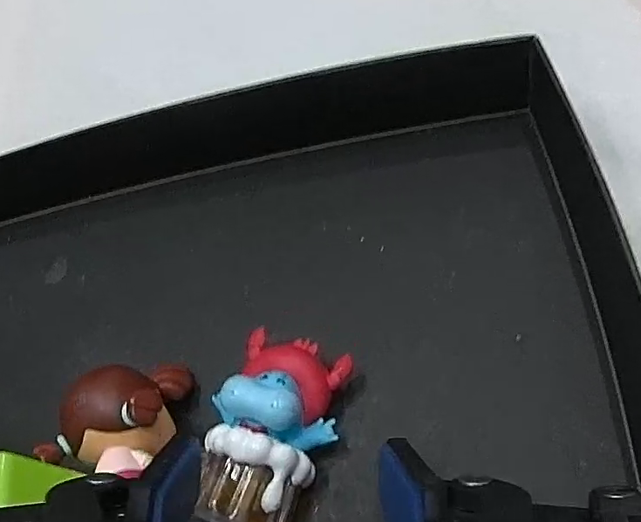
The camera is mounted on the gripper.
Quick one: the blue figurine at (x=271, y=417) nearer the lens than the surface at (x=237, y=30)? yes
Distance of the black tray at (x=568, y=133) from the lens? 19.2 cm
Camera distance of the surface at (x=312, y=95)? 22.4 cm
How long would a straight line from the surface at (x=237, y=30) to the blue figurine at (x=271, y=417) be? 21.8 cm
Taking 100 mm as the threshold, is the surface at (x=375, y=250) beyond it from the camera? yes
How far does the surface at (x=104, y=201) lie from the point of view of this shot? 25.3 cm
